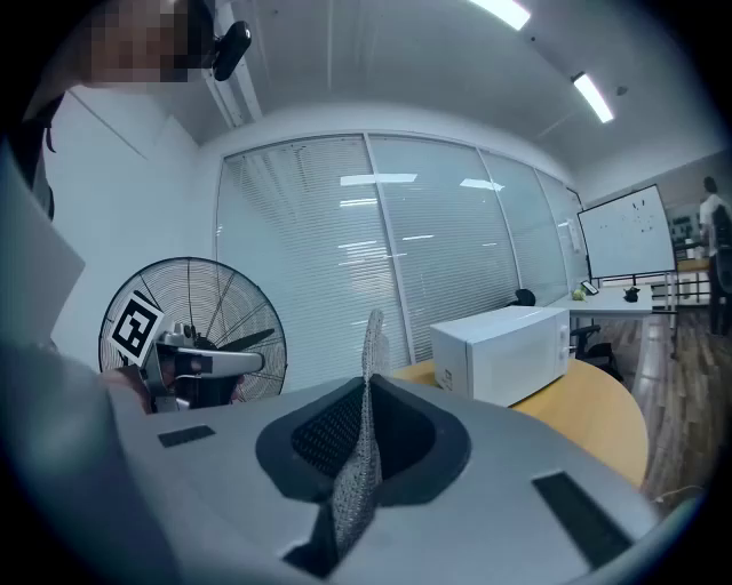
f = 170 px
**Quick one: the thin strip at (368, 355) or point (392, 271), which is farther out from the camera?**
point (392, 271)

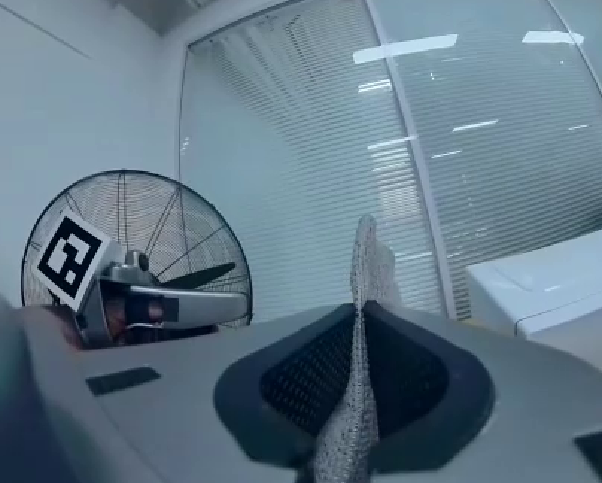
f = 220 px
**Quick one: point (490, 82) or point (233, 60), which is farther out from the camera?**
point (233, 60)

